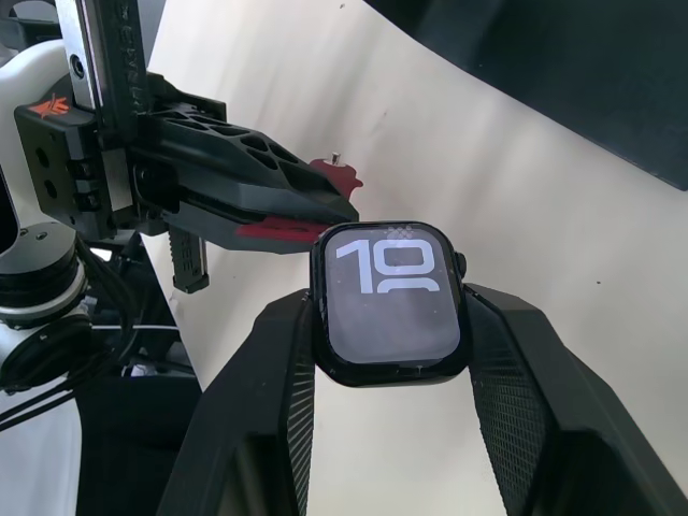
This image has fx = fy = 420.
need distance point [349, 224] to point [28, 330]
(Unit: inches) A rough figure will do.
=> Going straight from point [349, 224] to point [28, 330] covers 12 in.
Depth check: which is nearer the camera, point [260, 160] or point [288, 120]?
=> In this photo, of point [260, 160] and point [288, 120], the one closer to the camera is point [260, 160].
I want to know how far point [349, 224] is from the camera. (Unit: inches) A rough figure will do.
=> From the viewpoint of this photo, point [349, 224] is 4 in away.
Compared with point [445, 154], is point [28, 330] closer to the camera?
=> no
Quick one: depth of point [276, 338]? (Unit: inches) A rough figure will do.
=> The camera's distance to point [276, 338] comes out to 3 in.
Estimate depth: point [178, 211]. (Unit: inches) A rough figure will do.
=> From the lens, point [178, 211] is about 5 in away.
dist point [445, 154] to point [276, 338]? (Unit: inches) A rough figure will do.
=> Point [445, 154] and point [276, 338] are 5 in apart.
